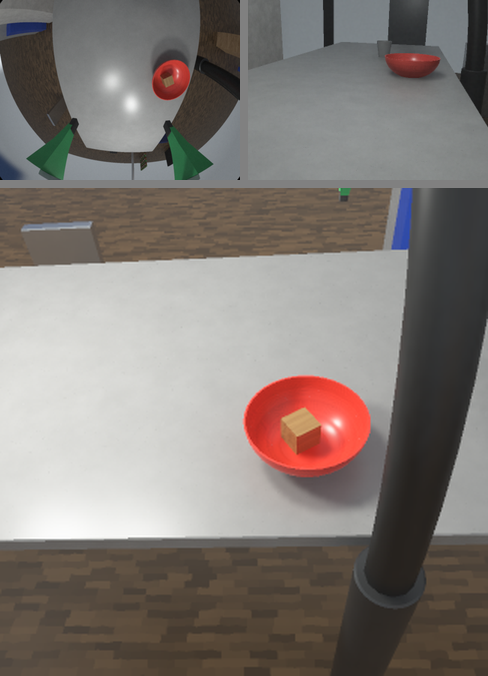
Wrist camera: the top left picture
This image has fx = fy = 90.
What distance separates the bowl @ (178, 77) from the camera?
roughly 38.4 cm
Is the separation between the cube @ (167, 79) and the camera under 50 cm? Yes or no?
yes
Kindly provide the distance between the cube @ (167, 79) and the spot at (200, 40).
roughly 138.4 cm
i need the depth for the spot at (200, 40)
roughly 89.3 cm
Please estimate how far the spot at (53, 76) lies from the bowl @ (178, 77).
roughly 177.3 cm
